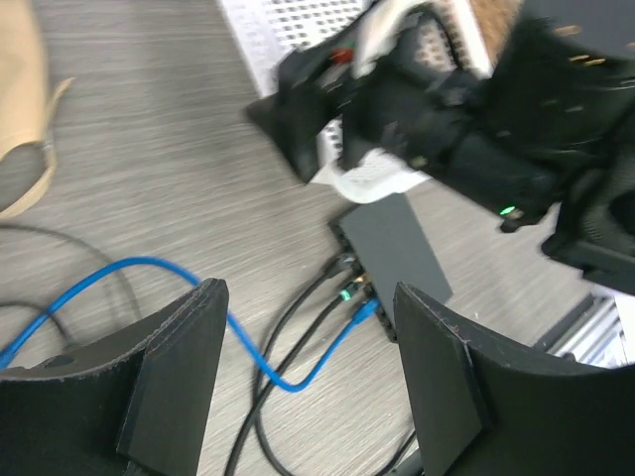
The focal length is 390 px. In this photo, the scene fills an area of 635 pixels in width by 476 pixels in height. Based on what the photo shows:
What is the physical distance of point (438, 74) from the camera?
0.207 meters

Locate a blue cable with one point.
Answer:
(134, 263)

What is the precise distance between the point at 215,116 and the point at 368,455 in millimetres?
381

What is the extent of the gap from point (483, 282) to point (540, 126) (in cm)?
43.3

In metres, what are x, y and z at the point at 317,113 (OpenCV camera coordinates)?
(-0.001, -0.073, 0.223)

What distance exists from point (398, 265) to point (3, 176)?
35.8cm

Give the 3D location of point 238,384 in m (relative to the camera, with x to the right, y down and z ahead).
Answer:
(-0.071, 0.129, 0.347)

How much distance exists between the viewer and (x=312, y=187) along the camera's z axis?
0.413m

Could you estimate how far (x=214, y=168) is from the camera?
14.07 inches

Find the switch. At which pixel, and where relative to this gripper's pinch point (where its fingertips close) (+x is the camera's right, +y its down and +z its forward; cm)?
(393, 242), offset (8.7, -1.6, 28.4)

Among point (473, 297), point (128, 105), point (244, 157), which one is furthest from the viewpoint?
point (473, 297)

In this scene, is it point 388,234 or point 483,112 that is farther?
point 388,234

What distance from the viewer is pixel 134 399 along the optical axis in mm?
73

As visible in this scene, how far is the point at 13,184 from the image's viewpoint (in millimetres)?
275

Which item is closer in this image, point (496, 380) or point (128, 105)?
point (496, 380)

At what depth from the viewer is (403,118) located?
20.9cm

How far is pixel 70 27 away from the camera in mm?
306

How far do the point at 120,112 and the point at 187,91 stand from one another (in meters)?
0.062

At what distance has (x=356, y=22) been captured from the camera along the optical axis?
0.670 feet
